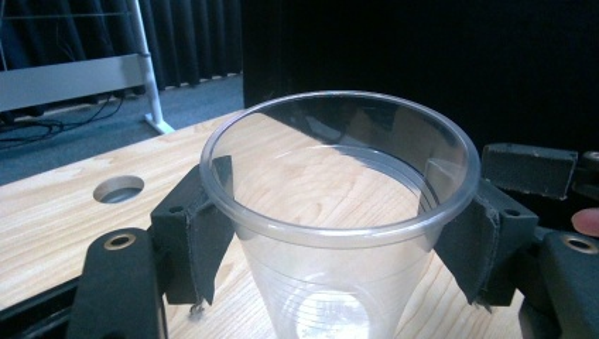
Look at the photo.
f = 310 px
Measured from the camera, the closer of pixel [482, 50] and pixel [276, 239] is pixel [276, 239].
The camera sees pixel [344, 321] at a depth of 84 mm.
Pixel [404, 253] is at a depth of 67 mm.
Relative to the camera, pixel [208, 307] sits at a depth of 228 mm.
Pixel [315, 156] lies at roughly 131 mm from the camera.
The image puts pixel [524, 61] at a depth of 818 mm.
